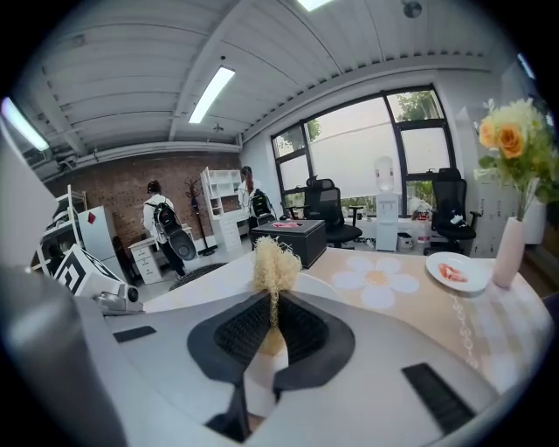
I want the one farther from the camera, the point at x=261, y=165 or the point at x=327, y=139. The point at x=261, y=165
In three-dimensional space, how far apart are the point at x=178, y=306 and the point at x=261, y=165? 3.42m
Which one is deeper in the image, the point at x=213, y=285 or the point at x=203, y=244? The point at x=203, y=244
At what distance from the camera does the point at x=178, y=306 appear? 0.22m
